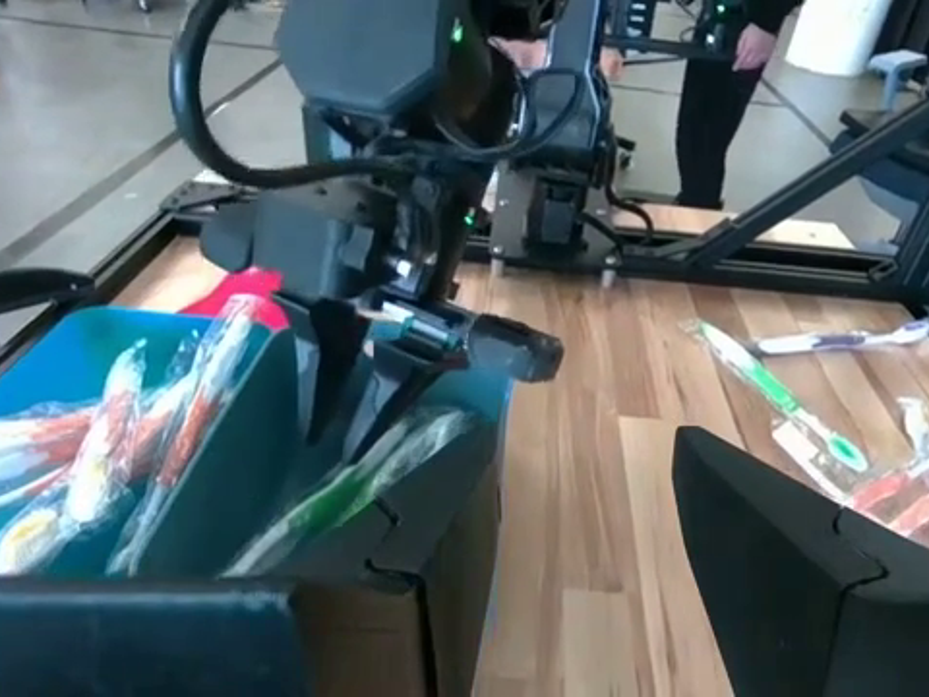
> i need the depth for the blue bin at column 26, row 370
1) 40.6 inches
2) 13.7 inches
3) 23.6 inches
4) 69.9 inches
2) 13.7 inches
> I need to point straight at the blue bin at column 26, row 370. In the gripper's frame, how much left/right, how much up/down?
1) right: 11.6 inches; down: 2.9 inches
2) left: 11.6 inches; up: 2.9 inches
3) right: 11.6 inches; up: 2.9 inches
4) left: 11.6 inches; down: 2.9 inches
4) left: 11.6 inches; down: 2.9 inches
